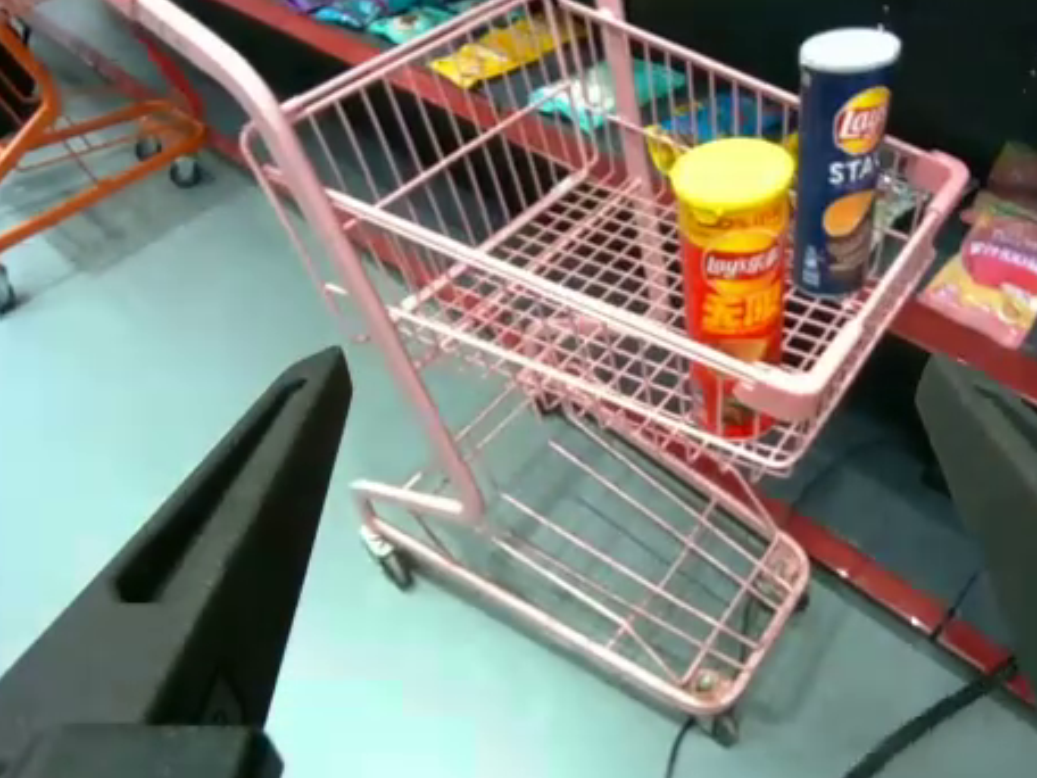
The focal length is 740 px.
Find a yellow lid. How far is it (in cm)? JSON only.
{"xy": [733, 171], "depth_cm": 42.3}
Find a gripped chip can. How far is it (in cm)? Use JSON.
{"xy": [849, 55], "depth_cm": 51.4}
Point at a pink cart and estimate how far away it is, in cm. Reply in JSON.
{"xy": [535, 542], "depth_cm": 117.6}
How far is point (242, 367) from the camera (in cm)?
150.5
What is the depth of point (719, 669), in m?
0.988
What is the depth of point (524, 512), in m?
1.210
